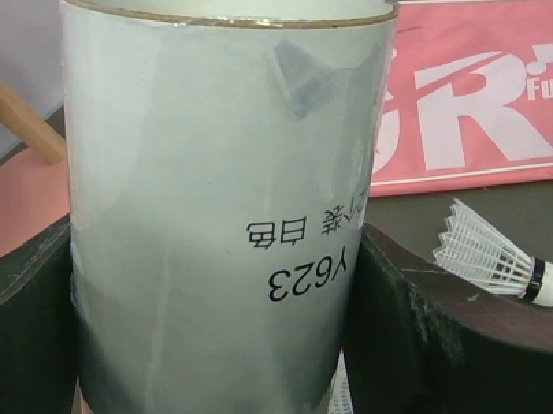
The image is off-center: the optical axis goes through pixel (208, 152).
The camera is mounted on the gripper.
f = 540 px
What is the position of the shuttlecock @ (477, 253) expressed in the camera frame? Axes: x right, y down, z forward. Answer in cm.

(16.2, 6.1, 32.0)

